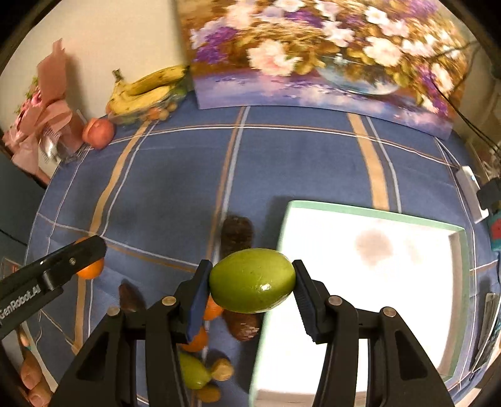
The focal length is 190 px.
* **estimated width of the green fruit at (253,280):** 4.5 cm
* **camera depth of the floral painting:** 23.4 cm
